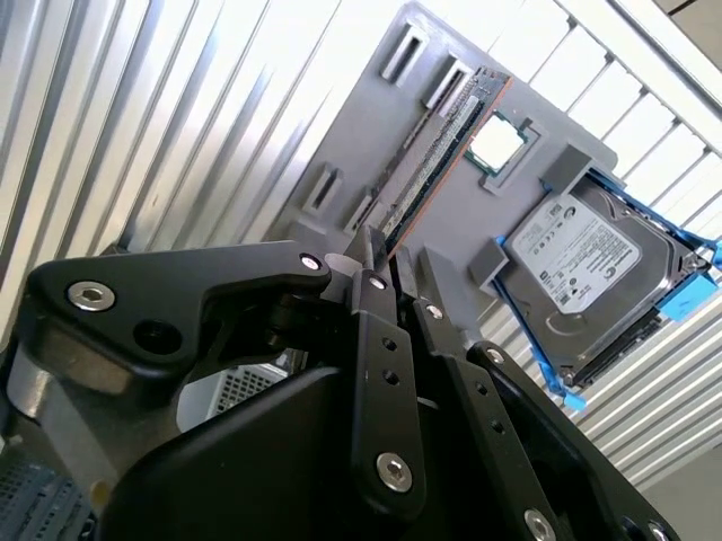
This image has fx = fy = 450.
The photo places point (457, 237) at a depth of 0.375 m.
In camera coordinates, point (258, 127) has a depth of 0.331 m.
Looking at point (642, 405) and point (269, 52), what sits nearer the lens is point (269, 52).
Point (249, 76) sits 0.313 m from the camera.
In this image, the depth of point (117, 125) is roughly 0.329 m.
